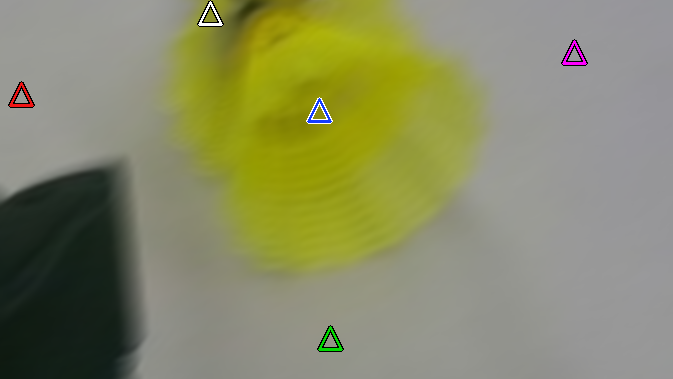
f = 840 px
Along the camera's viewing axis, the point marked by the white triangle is 211 millimeters out.
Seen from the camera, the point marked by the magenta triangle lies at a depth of 296 millimeters.
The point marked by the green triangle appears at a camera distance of 204 millimeters.
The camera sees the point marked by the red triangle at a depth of 230 millimeters.
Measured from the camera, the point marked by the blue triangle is 228 millimeters away.
